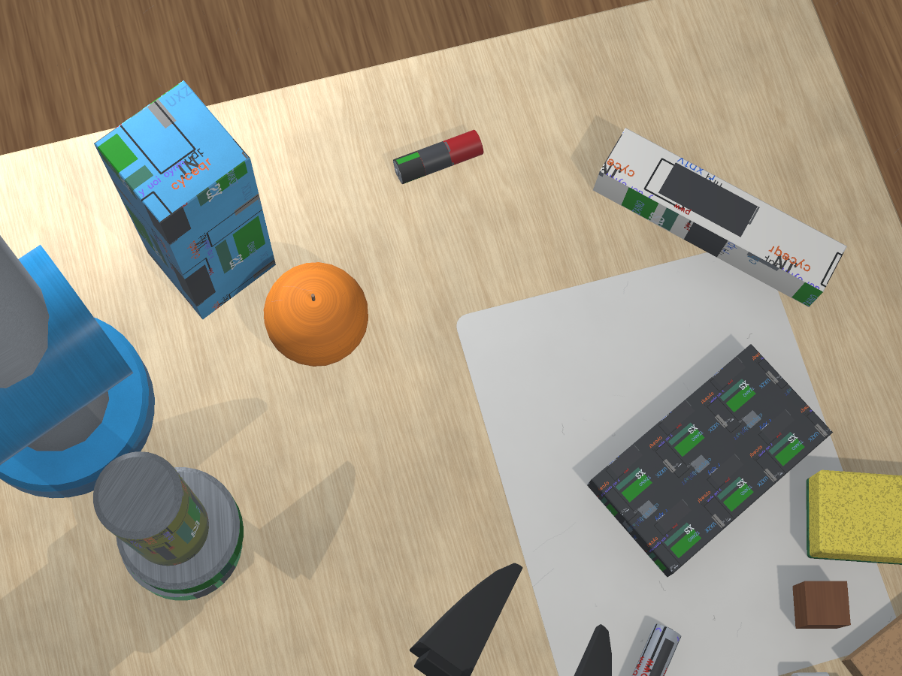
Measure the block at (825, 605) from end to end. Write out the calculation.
Physical size ~ 3.9 cm
Edges: (794, 605), (849, 605)
Size in pixels = 849 - 794 = 55 px
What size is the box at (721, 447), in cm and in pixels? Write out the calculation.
Physical size ~ 16.8 cm
Edges: (626, 531), (791, 387)
Size in pixels = sqrt((791 - 626)**2 + (531 - 387)**2) = 219 px
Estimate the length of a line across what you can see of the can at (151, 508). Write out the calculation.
Physical size ~ 5.1 cm
Edges: (125, 543), (178, 474)
Size in pixels = sqrt((178 - 125)**2 + (543 - 474)**2) = 87 px
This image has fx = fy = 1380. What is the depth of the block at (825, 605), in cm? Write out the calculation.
Depth = focal length * physical size / size in pixels = 1380 * 3.9 / 55 = 97.9 cm
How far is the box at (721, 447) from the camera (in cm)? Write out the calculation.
Depth = focal length * physical size / size in pixels = 1380 * 16.8 / 219 = 105.9 cm
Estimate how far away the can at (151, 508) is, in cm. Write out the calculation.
Depth = focal length * physical size / size in pixels = 1380 * 5.1 / 87 = 80.9 cm
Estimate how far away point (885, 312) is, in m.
1.093
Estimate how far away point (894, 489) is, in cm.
101.5
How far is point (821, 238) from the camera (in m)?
1.065
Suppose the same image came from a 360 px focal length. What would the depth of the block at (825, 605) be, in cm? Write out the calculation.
Depth = focal length * physical size / size in pixels = 360 * 3.9 / 55 = 25.5 cm
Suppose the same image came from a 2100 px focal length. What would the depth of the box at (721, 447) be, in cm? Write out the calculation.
Depth = focal length * physical size / size in pixels = 2100 * 16.8 / 219 = 161.1 cm
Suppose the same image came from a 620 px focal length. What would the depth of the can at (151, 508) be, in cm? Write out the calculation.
Depth = focal length * physical size / size in pixels = 620 * 5.1 / 87 = 36.3 cm
